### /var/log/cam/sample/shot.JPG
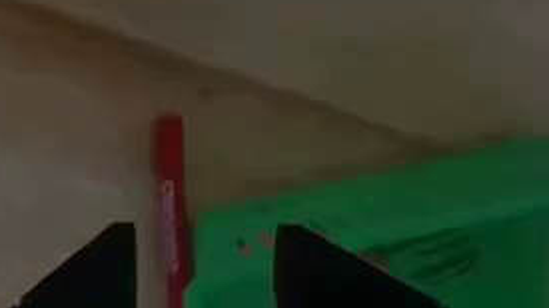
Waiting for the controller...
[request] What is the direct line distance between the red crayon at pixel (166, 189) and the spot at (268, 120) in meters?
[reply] From the red crayon at pixel (166, 189) to the spot at (268, 120) it is 0.040 metres.
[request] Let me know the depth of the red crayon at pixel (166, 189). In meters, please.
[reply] The photo places the red crayon at pixel (166, 189) at a depth of 0.207 metres.
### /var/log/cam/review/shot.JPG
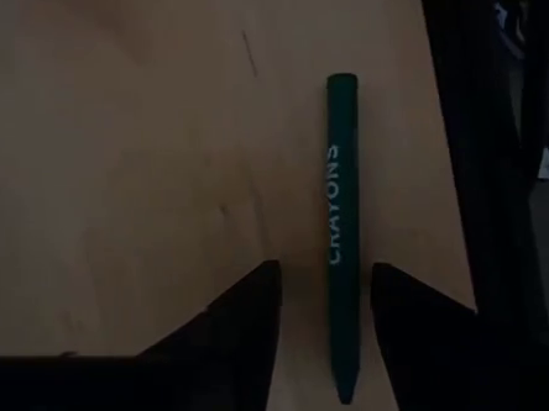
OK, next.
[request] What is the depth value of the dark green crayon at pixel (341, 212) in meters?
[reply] The dark green crayon at pixel (341, 212) appears at a camera distance of 0.108 metres.
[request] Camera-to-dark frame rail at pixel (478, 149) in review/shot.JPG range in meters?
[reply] The camera is separated from the dark frame rail at pixel (478, 149) in review/shot.JPG by 0.113 metres.
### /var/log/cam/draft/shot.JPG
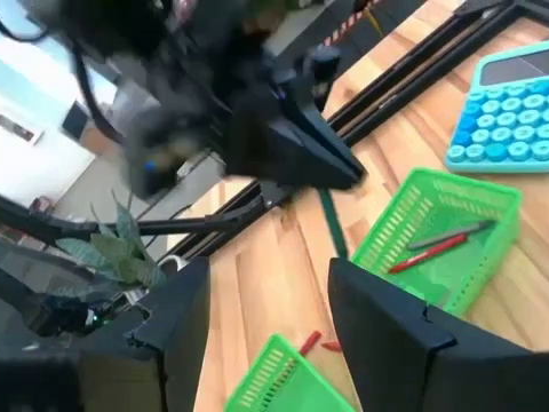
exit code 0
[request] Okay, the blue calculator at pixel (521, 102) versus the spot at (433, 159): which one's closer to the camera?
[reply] Of the blue calculator at pixel (521, 102) and the spot at (433, 159), nearest the camera position is the blue calculator at pixel (521, 102).
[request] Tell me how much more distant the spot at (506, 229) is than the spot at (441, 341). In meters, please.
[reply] The spot at (506, 229) is more remote from the camera than the spot at (441, 341) by 0.276 metres.
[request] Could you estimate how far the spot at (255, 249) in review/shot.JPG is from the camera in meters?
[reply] The spot at (255, 249) in review/shot.JPG is at a depth of 0.113 metres.
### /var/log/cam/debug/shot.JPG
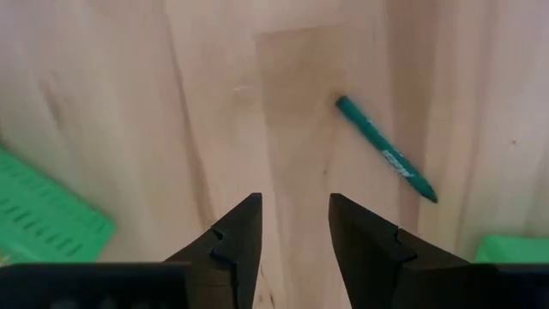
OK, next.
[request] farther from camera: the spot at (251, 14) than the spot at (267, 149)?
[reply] no
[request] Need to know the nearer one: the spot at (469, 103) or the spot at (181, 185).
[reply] From the camera's viewpoint, the closer of the spot at (469, 103) and the spot at (181, 185) is the spot at (469, 103).
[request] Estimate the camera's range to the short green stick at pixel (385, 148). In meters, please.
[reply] From the viewpoint of this photo, the short green stick at pixel (385, 148) is 0.161 metres away.
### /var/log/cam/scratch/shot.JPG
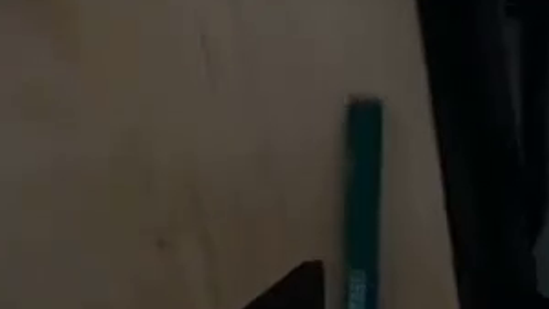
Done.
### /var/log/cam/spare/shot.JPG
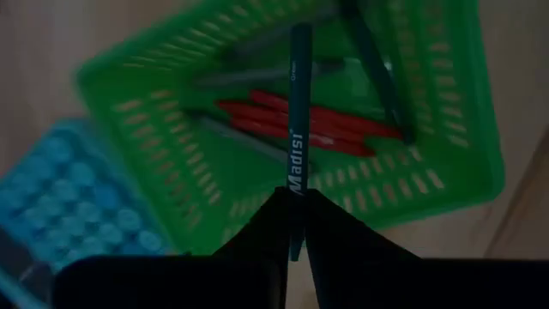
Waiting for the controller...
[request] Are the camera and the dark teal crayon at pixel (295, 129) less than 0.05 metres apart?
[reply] no
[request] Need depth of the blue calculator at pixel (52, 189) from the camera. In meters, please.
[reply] Judging by eye, the blue calculator at pixel (52, 189) is 0.181 metres from the camera.
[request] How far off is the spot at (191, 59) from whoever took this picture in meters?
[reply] Seen from the camera, the spot at (191, 59) lies at a depth of 0.152 metres.
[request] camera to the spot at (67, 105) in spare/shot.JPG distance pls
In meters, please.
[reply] The depth at the spot at (67, 105) in spare/shot.JPG is 0.187 metres.
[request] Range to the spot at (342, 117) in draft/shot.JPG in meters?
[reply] The spot at (342, 117) in draft/shot.JPG lies at roughly 0.618 metres from the camera.
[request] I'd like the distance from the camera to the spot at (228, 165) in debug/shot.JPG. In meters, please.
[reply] Along the camera's viewing axis, the spot at (228, 165) in debug/shot.JPG is 0.180 metres out.
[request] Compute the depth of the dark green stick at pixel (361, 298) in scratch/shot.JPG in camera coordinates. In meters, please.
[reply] The camera is separated from the dark green stick at pixel (361, 298) in scratch/shot.JPG by 0.140 metres.
